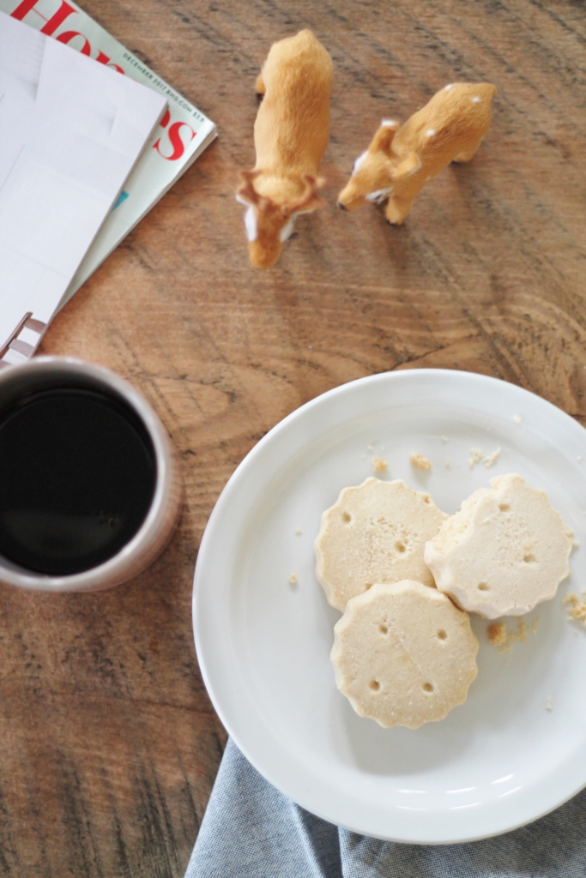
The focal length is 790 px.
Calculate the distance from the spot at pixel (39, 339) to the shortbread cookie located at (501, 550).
about 0.222 m
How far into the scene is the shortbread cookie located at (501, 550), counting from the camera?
about 0.328 m
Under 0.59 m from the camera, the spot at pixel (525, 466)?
yes
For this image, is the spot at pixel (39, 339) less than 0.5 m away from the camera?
yes
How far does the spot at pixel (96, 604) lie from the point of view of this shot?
about 0.355 m
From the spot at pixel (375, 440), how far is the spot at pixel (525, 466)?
about 0.067 m
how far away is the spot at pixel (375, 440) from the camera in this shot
about 0.346 m
